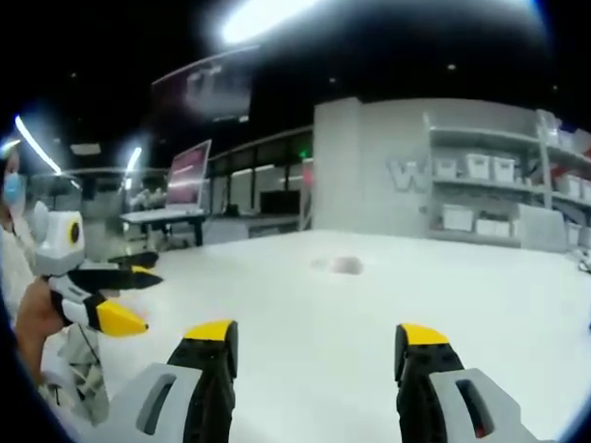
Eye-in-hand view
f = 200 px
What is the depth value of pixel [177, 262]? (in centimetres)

48.9 cm

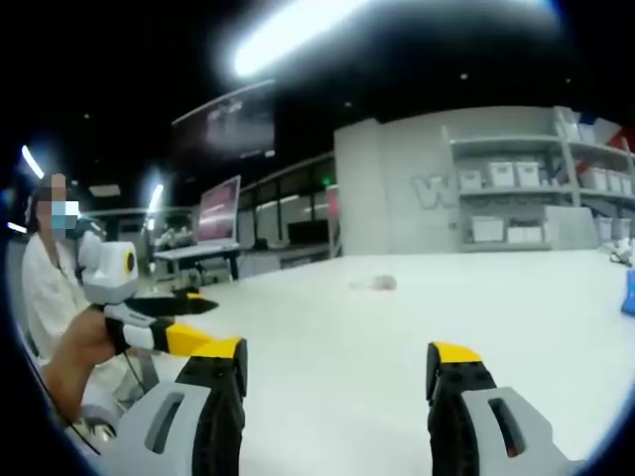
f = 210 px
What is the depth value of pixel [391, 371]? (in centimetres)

18.2 cm

